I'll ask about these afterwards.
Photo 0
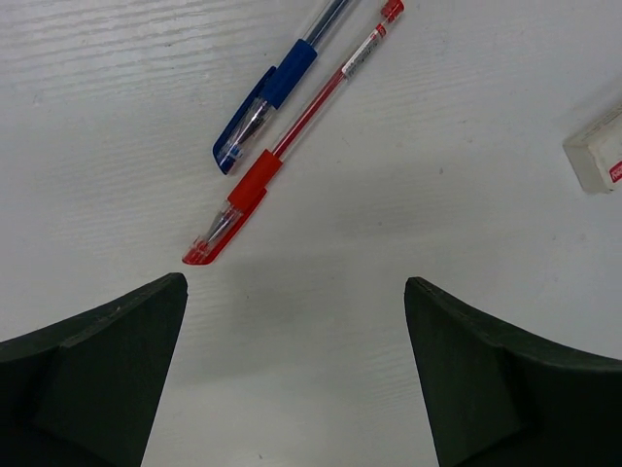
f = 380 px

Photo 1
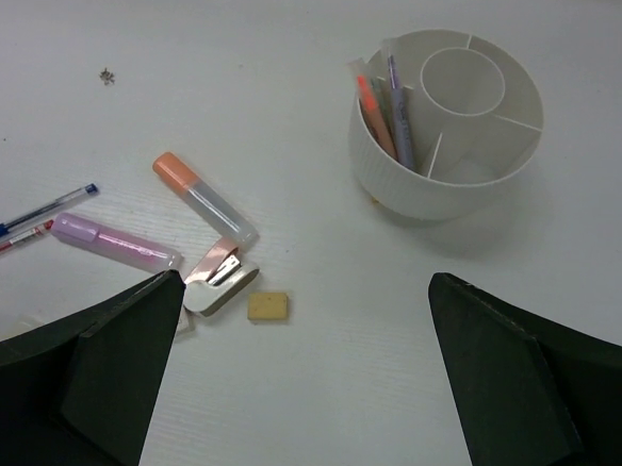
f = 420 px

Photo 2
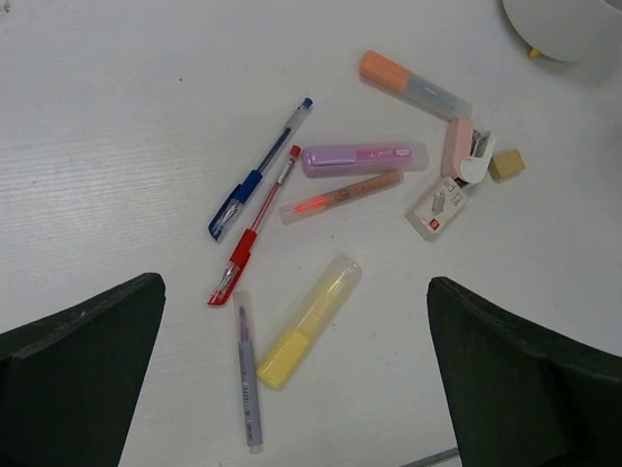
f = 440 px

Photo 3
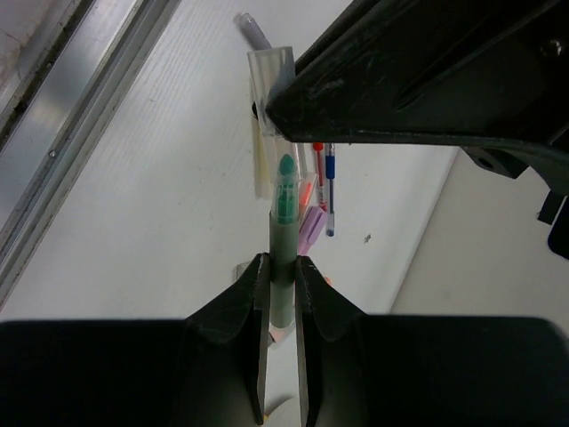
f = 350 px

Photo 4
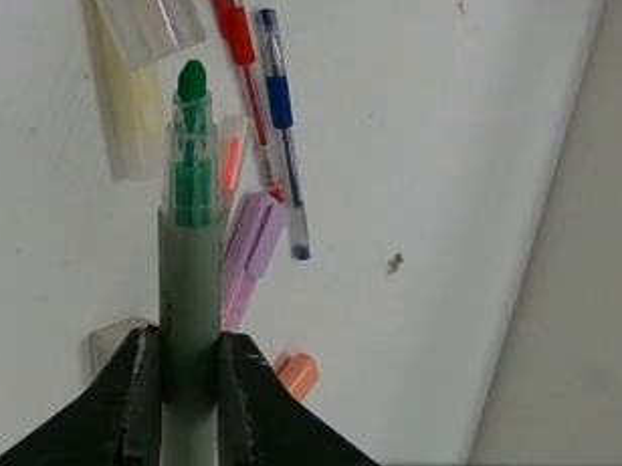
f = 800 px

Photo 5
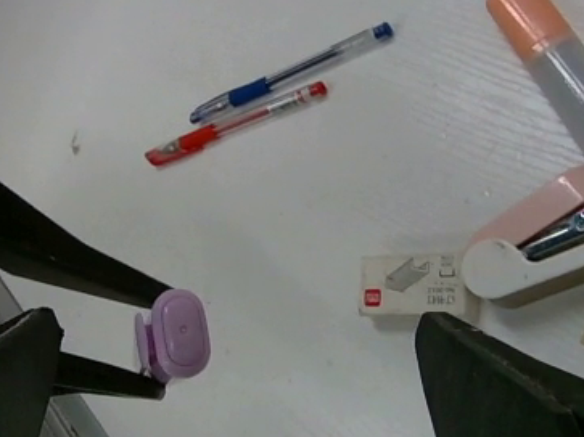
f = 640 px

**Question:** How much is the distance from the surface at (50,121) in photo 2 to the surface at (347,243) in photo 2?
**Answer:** 9.9 in.

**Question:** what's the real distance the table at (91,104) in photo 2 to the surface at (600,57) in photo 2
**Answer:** 21.2 in.

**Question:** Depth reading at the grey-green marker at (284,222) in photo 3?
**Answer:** 5.1 in.

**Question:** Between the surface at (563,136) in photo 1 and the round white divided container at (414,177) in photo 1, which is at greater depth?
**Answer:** The surface at (563,136) in photo 1.

